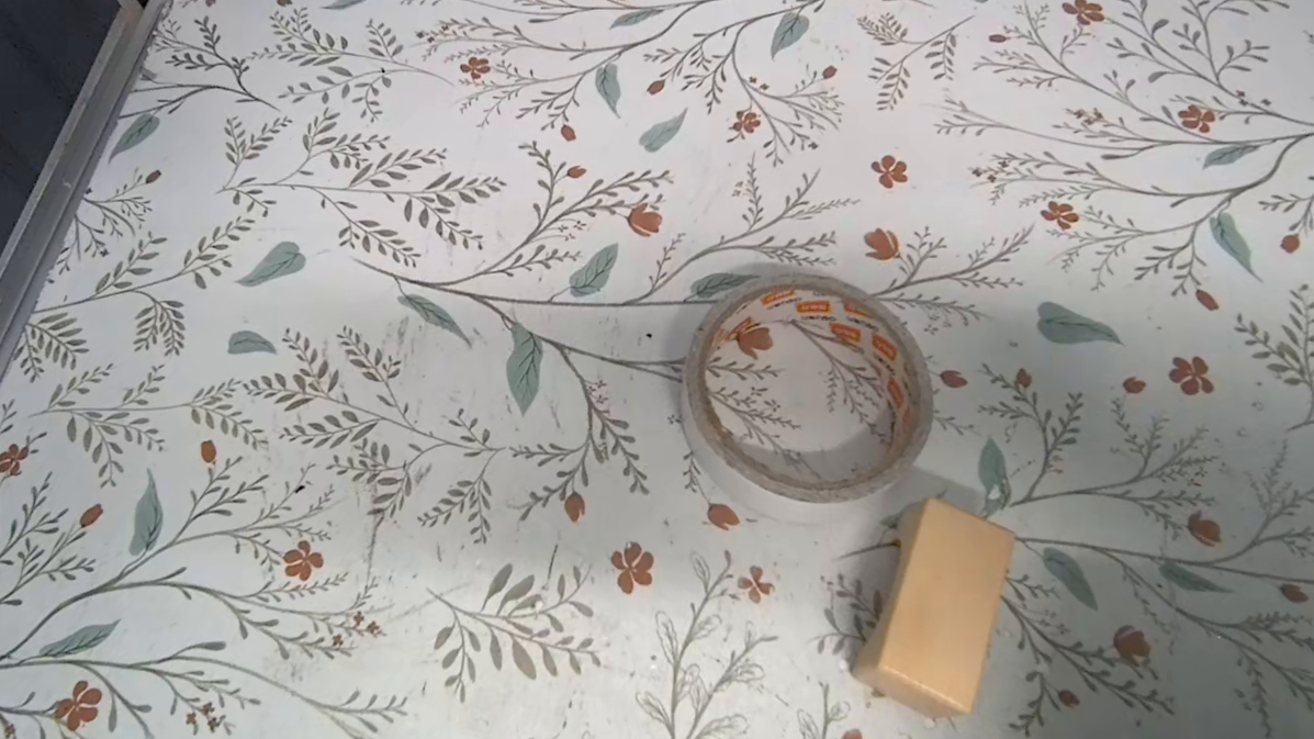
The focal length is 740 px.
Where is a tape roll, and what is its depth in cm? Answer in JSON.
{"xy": [804, 370], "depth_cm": 30.9}
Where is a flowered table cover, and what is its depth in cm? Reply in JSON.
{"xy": [343, 549], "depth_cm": 29.1}
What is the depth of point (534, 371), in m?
0.317
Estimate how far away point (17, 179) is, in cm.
42.8
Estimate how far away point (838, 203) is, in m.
0.342
